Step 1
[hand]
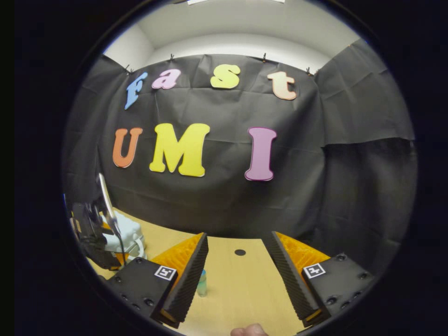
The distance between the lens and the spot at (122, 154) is 31.6 inches.
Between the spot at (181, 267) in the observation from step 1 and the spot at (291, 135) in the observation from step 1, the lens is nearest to the spot at (181, 267) in the observation from step 1.
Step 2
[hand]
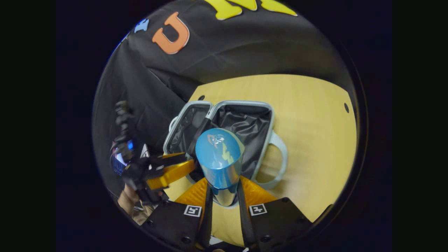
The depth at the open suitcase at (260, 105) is 11.7 inches.
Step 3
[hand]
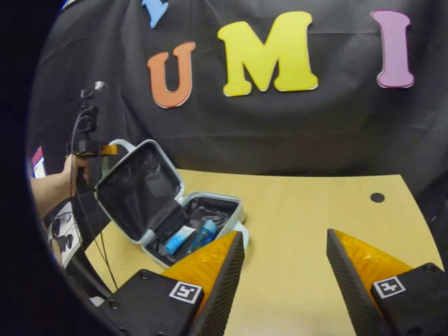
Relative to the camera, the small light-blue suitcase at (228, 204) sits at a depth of 23.8 inches.
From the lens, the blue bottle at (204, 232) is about 20.8 inches away.
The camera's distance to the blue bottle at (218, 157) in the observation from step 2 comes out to 2.7 inches.
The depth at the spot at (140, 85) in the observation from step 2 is 21.3 inches.
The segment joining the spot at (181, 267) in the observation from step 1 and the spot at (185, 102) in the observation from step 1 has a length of 36.0 inches.
